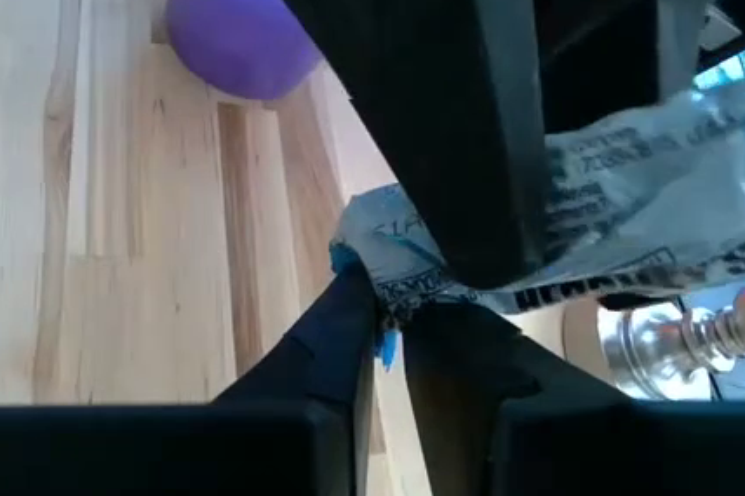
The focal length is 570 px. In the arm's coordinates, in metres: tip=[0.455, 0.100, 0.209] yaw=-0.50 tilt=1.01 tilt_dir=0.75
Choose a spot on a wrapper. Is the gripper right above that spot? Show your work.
Wrapper: at (641, 199)
Where the gripper would land: (161, 445)
Offset right in the image ≈ 0.016 m
Offset up in the image ≈ 0.001 m
Image right, in the arm's axes = (cos(yaw), sin(yaw)) = (cos(-0.50), sin(-0.50)) = (0.878, -0.479)
Image up, in the arm's axes = (-sin(yaw), cos(yaw)) = (0.479, 0.878)
Move = offset right × image right + offset up × image up = 0.016 × (0.878, -0.479) + 0.001 × (0.479, 0.878) = (0.015, -0.007) m
Goal = tip + move = (0.455, 0.100) + (0.015, -0.007) = (0.470, 0.093) m
Length of the move = √(0.015² + (-0.007)²) = 0.017 m
Lined up (within 0.02 m)? 0.017 < 0.02, so yes
